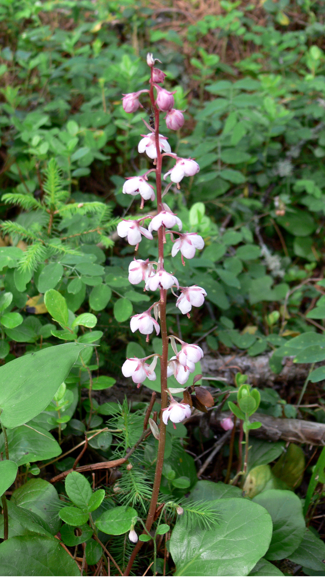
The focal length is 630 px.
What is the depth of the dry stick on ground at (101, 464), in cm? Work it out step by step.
Edges: (51, 483), (150, 431)
Actual size ≈ 5.4 cm
Size in the image = √((150 − 51)² + (483 − 431)²) = 112 px
Depth = focal length × actual size ÷ size in the image = 630 × 5.4 ÷ 112 = 30.4 cm
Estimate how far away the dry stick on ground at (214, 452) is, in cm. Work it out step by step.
Edges: (229, 430), (197, 476)
Actual size ≈ 3.3 cm
Size in the image = √((229 − 197)² + (476 − 430)²) = 56 px
Depth = focal length × actual size ÷ size in the image = 630 × 3.3 ÷ 56 = 37.1 cm
